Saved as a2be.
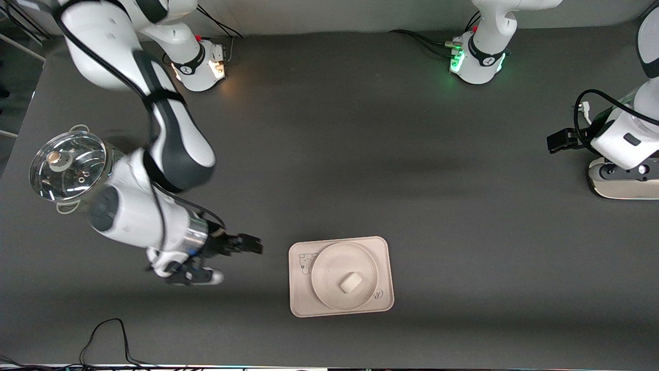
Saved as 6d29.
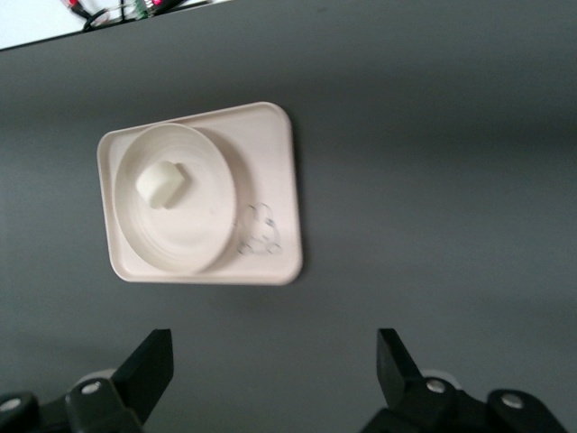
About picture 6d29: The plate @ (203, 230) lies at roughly nineteen inches from the camera.
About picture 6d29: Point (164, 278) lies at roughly twenty inches from the camera.
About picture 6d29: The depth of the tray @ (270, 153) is seventeen inches.
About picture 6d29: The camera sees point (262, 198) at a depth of seventeen inches.
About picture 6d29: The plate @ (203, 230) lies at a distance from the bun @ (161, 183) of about three inches.
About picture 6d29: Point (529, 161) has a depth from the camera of thirteen inches.
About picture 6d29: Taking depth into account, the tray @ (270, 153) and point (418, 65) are seven inches apart.
